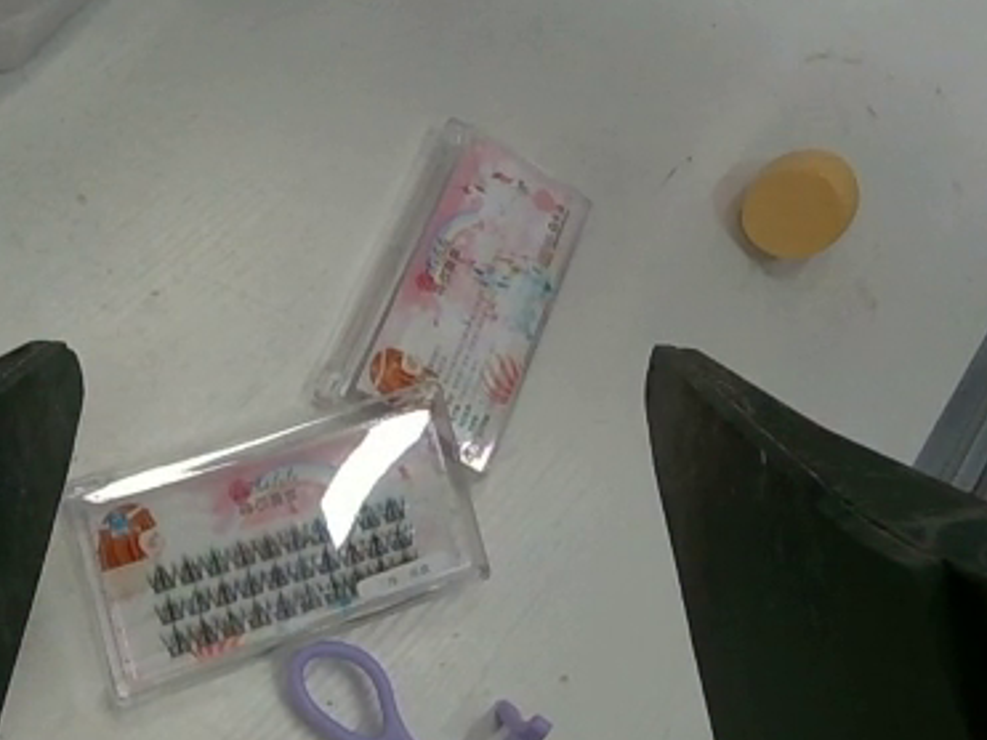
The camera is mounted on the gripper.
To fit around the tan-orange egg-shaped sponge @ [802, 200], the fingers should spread 2 inches.
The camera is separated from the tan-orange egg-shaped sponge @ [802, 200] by 16 inches.
